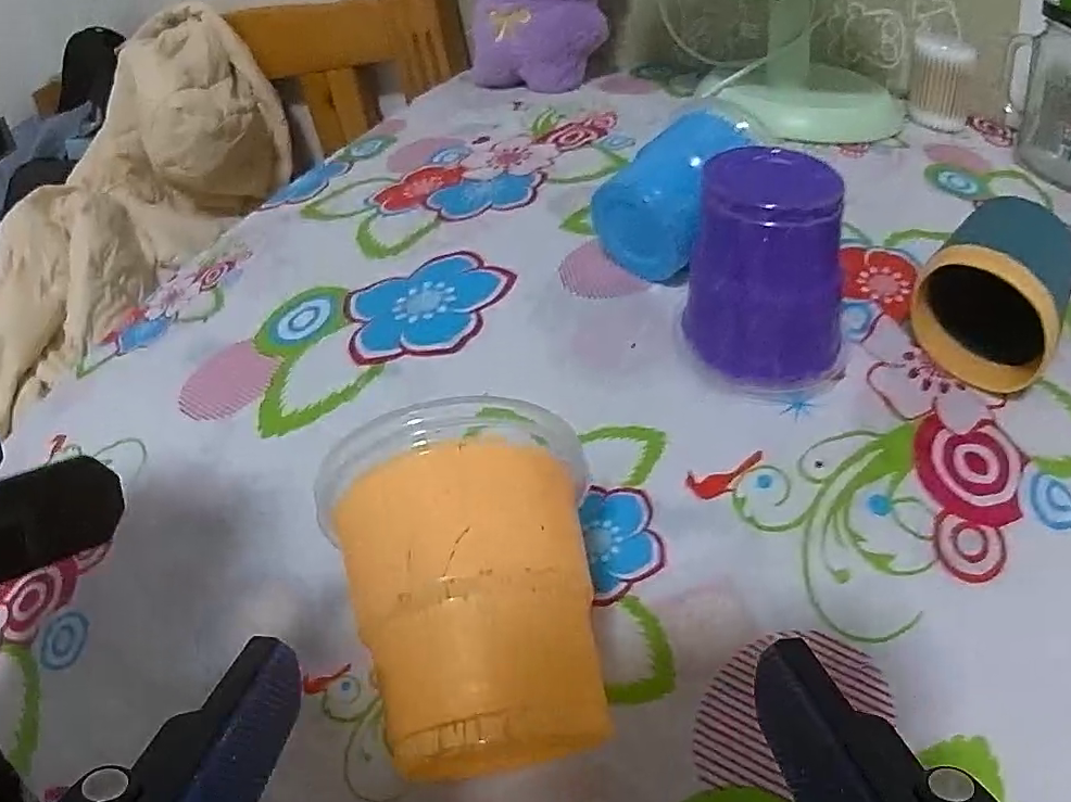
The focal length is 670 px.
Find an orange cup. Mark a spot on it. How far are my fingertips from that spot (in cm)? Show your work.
Where the fingertips would meet: at (531, 652), depth ≈ 12.9 cm
Orange cup: at (467, 595), depth ≈ 14.5 cm
Forward = object depth - fingertip depth = 14.5 - 12.9 = 1.6 cm
Right of the fingertips ≈ -1.4 cm
Down from the fingertips ≈ -0.9 cm
Straight-line distance = √(forward² + right² + down²) = √(1.6² + (-1.4)² + (-0.9)²) = 2.3 cm
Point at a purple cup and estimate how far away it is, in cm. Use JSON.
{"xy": [766, 269], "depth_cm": 21.3}
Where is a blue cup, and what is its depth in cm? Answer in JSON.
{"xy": [657, 199], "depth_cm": 27.1}
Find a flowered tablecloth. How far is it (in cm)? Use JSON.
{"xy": [1021, 649], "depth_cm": 16.2}
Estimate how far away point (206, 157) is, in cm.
64.9
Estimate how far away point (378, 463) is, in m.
0.163
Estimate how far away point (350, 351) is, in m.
0.308
